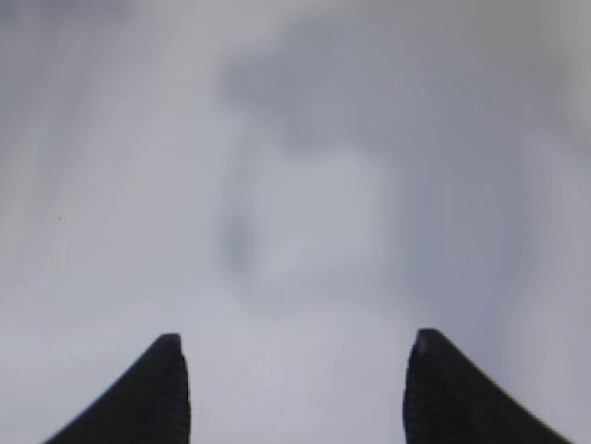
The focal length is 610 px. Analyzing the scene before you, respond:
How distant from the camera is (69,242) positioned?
0.32 meters

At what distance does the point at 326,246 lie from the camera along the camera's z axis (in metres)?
0.31

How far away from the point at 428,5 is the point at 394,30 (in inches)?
0.79

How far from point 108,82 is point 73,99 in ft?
0.07

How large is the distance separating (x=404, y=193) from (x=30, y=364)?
21.4 centimetres

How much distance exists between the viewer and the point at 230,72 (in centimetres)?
31.1

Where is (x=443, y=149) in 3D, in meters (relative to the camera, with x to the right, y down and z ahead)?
(0.074, -0.036, 0.307)

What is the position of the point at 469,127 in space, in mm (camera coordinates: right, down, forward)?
(87, -47, 306)

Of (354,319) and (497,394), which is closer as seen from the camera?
(497,394)

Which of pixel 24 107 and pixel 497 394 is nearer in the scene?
pixel 497 394

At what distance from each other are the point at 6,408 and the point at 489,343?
0.25 metres

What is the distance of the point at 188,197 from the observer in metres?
0.32

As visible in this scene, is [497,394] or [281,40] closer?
[497,394]

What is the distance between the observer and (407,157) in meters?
0.31

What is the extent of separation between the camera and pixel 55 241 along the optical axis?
1.053 ft

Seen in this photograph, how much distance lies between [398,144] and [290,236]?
0.07 metres

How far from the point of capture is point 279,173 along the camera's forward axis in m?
0.31

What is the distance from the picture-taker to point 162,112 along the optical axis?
31.4cm

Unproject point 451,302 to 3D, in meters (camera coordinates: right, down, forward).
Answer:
(0.079, 0.041, 0.312)

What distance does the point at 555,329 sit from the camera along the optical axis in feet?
1.01

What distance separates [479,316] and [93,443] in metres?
0.26
